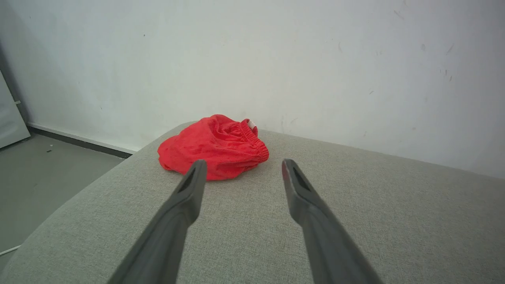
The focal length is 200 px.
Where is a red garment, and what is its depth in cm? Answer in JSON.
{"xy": [218, 140], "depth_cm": 34.5}
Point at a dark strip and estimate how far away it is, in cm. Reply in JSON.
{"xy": [72, 141], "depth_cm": 113.5}
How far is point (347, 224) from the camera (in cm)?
26.0
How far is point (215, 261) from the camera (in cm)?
22.1
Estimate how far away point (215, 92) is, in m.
0.70
